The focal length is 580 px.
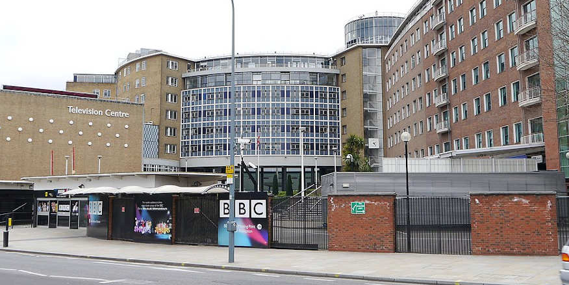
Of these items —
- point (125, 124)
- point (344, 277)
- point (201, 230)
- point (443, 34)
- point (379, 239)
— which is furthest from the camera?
point (125, 124)

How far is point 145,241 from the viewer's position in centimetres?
2859

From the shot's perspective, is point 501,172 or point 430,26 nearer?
point 501,172

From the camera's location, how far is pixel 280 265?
59.6ft

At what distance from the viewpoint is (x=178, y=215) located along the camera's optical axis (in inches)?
1067

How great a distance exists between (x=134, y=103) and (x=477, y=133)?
41.0 meters

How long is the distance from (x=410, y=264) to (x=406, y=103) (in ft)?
184

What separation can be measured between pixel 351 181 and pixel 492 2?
71.0ft

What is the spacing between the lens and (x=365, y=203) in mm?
21873

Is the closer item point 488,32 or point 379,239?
point 379,239

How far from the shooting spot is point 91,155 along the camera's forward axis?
66.5 metres

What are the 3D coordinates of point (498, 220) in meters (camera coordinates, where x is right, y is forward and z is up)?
(7.42, 20.30, -2.71)

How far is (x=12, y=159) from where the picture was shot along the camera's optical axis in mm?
61249

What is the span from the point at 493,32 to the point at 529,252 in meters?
32.2

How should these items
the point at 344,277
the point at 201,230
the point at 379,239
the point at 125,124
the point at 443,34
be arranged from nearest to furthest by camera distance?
the point at 344,277 → the point at 379,239 → the point at 201,230 → the point at 443,34 → the point at 125,124

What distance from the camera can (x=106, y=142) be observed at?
6808 centimetres

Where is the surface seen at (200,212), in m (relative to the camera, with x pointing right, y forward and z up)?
(-3.81, 26.25, -3.16)

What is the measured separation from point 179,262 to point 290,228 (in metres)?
5.66

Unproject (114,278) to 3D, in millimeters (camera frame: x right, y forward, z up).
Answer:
(-4493, 15358, -3580)

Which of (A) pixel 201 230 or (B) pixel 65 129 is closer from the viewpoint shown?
(A) pixel 201 230

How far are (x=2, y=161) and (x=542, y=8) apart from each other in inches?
2084

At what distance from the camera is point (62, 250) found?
25212 mm

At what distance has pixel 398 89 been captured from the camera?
7596 centimetres
